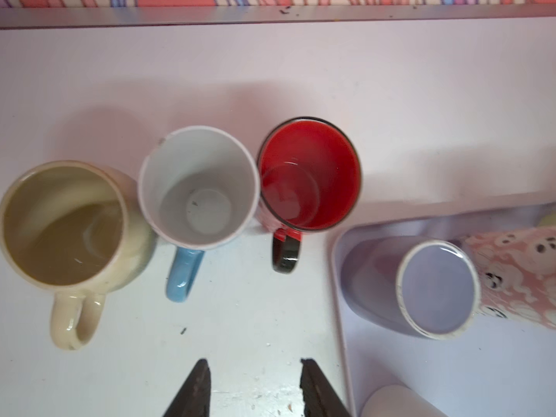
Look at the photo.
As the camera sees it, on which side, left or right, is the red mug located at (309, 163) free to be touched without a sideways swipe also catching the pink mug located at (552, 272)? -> Left.
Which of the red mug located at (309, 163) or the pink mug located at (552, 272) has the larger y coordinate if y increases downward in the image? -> The pink mug.
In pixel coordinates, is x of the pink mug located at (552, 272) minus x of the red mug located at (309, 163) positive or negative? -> Positive.
